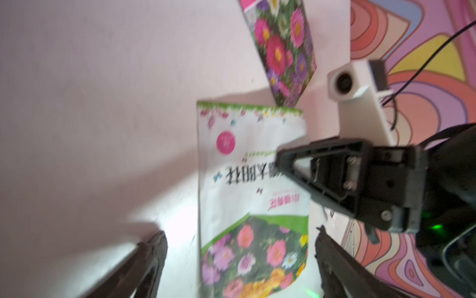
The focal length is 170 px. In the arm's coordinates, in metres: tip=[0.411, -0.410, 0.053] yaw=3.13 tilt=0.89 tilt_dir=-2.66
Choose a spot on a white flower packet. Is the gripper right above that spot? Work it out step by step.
White flower packet: pixel (239, 196)
Where the gripper would land: (206, 220)
Offset right in the image ≈ 0.027 m
Offset up in the image ≈ 0.010 m
Image right, in the arm's axes = (cos(yaw), sin(yaw)) = (cos(3.13), sin(3.13)) = (-1.000, 0.012)
Image up, in the arm's axes = (-sin(yaw), cos(yaw)) = (-0.012, -1.000)
Move = offset right * image right + offset up * image up = 0.027 * (-1.000, 0.012) + 0.010 * (-0.012, -1.000) = (-0.027, -0.010) m
New position = tip + move = (0.411, -0.410) + (-0.027, -0.010) = (0.384, -0.420) m
Distance to move = sqrt((-0.027)^2 + (-0.010)^2) = 0.029 m
Lined up (within 0.02 m)? 0.029 >= 0.02, so no
